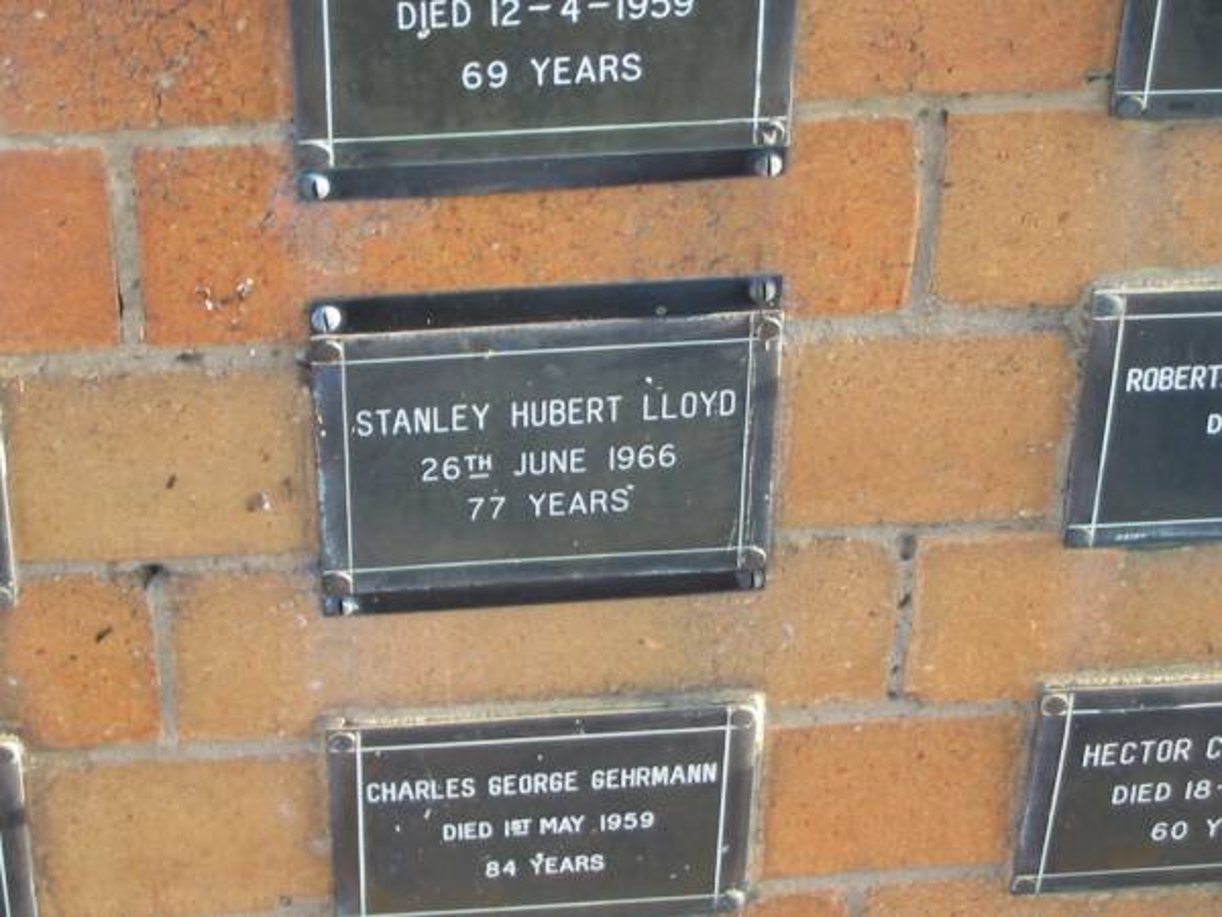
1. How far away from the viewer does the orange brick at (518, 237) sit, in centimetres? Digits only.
77
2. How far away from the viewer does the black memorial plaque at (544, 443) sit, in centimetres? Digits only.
78
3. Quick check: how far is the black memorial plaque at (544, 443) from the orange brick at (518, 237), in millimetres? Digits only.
62
